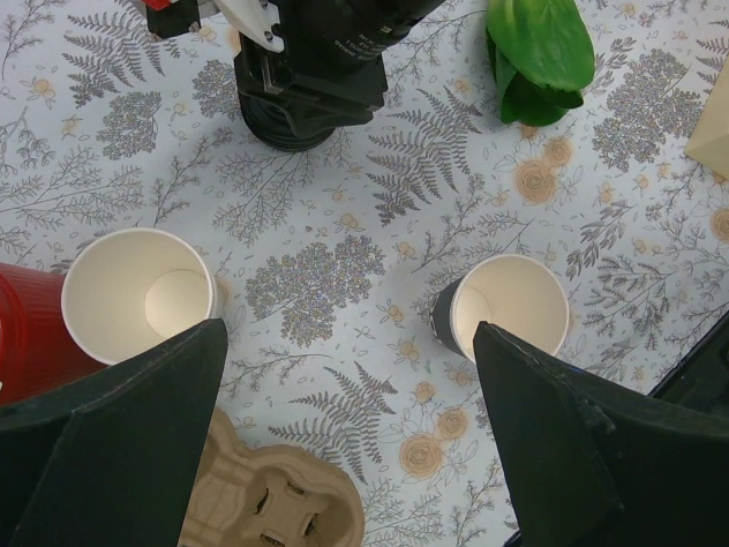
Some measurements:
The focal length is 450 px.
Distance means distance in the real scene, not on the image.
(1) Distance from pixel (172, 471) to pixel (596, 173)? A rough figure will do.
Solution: 49cm
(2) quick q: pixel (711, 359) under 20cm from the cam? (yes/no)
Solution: no
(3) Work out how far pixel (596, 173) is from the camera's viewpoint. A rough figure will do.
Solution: 47cm
